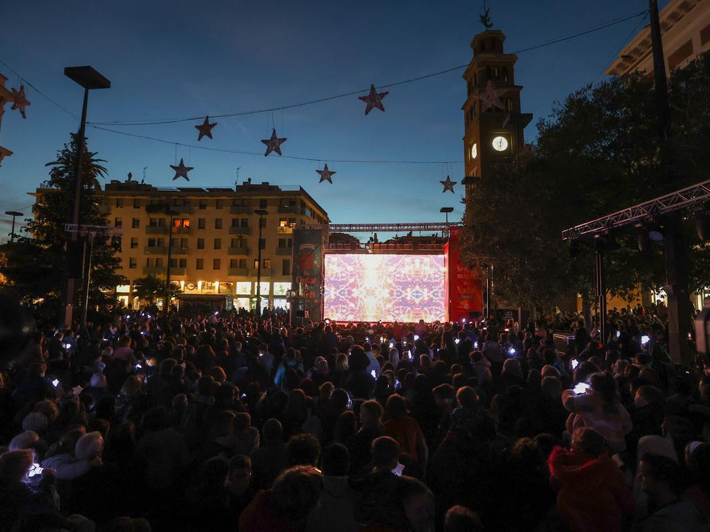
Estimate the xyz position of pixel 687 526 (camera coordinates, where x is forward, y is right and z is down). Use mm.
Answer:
(2695, 1912, 1497)

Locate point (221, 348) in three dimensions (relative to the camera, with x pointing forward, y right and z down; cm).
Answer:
(1037, -300, 186)

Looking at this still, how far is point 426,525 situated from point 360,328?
12.6 metres

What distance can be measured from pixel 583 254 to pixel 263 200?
1762 inches

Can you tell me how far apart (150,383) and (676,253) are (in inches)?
434

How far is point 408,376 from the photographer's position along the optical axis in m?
6.67

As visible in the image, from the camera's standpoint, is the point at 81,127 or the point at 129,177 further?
the point at 129,177

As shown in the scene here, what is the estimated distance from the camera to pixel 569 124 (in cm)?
1565

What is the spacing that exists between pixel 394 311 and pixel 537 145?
37.2ft

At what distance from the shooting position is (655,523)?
109 inches

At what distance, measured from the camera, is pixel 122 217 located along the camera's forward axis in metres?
55.7

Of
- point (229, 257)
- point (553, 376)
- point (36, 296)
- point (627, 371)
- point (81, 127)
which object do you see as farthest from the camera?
point (229, 257)

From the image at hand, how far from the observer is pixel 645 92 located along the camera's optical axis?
563 inches

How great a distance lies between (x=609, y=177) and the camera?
1516 cm

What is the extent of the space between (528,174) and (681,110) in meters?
6.87

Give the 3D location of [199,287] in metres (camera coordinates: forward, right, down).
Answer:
(53.68, -18.17, 2.51)

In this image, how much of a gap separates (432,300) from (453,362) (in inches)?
639

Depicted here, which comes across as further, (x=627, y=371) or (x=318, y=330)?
(x=318, y=330)

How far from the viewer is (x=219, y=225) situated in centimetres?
5531

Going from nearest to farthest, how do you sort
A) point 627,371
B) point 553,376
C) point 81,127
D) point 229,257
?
point 553,376 < point 627,371 < point 81,127 < point 229,257

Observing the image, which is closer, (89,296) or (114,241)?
(114,241)

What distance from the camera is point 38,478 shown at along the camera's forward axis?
3.09 meters

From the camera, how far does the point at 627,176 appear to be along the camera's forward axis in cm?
1439
